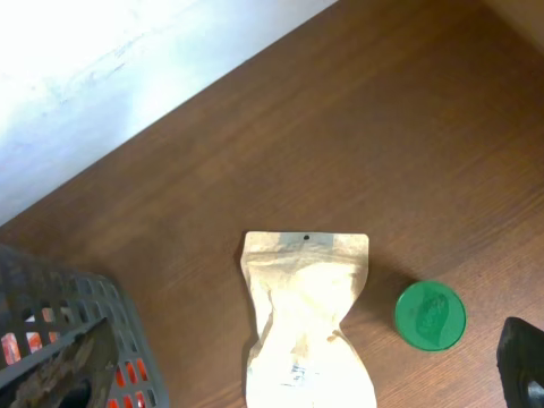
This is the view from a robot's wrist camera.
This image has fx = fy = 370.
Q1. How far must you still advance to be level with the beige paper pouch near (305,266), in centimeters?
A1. 29 cm

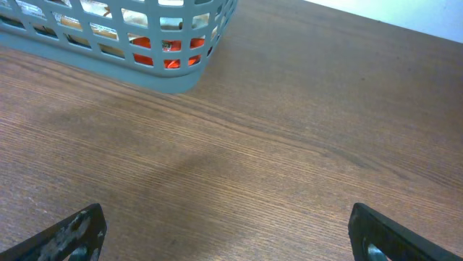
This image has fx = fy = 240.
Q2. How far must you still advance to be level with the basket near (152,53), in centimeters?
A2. 16 cm

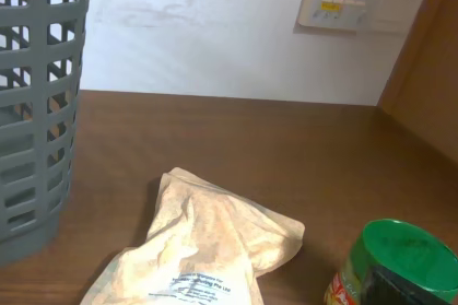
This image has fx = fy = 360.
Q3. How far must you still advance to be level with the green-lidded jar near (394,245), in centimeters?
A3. 13 cm

